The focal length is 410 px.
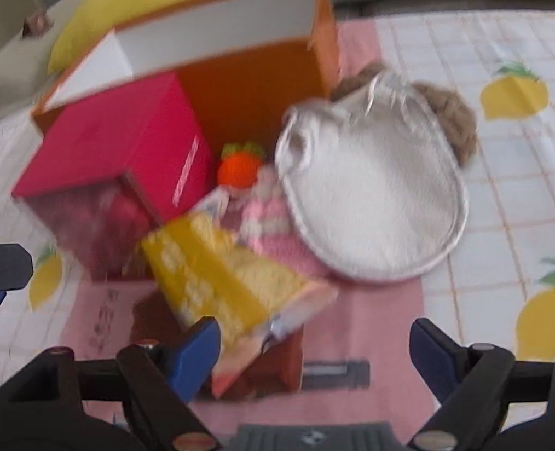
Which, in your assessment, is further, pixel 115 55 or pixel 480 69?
pixel 115 55

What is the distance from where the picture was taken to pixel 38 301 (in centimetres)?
34.6

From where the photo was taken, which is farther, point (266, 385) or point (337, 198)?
point (337, 198)

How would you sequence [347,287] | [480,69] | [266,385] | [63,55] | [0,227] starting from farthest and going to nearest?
[63,55], [0,227], [480,69], [347,287], [266,385]

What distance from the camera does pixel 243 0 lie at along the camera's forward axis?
1.437ft

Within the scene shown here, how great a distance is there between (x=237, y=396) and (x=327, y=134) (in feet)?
0.626

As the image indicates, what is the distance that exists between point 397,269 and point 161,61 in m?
0.429

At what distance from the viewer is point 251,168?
12.74 inches

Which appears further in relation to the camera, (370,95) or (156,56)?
(156,56)

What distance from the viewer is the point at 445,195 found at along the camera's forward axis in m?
0.270

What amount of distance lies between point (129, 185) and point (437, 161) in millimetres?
209

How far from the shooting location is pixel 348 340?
24.6 cm

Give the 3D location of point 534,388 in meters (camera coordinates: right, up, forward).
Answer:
(0.055, -0.036, 0.071)

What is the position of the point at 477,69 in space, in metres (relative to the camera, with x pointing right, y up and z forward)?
(0.216, 0.173, 0.389)

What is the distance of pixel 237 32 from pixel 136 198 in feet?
1.031

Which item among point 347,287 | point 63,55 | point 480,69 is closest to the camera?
point 347,287

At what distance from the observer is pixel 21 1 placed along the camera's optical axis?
217.5cm

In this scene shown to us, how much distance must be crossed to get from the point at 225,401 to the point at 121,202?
144 millimetres

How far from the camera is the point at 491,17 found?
446 mm

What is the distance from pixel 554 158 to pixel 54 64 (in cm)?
87.0

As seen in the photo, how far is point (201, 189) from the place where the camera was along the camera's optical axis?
1.073 feet

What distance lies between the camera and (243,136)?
338 mm

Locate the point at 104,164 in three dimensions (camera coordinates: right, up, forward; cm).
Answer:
(-10.8, 3.8, 23.8)
